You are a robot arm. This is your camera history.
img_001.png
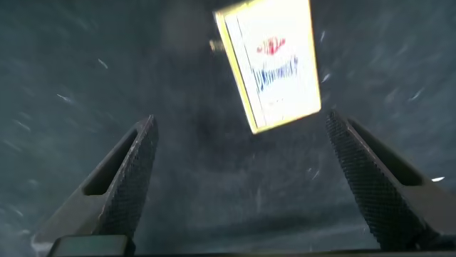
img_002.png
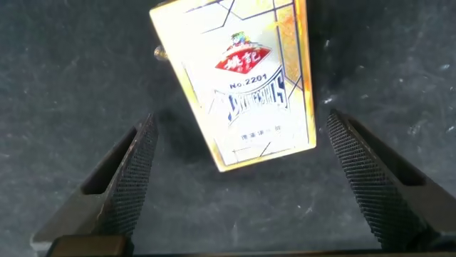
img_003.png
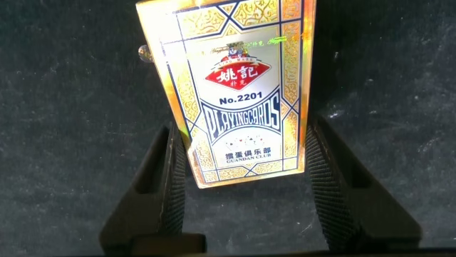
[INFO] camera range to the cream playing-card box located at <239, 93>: 98 mm.
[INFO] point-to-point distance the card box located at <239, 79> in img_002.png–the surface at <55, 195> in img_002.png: 158 mm.
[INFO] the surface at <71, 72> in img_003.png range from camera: 104 mm.
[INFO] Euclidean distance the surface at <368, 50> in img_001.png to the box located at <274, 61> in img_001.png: 90 mm.
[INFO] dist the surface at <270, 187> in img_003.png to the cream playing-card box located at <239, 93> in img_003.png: 86 mm.
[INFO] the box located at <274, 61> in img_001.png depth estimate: 166 mm.
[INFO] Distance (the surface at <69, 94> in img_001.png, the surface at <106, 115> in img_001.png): 30 mm.
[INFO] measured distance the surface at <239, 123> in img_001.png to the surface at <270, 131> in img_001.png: 32 mm.
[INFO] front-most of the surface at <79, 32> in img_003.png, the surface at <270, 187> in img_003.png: The surface at <79, 32> in img_003.png.
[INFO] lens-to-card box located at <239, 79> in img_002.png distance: 109 mm.
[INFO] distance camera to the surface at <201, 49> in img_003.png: 87 mm.
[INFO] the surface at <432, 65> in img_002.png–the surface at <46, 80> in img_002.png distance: 217 mm.
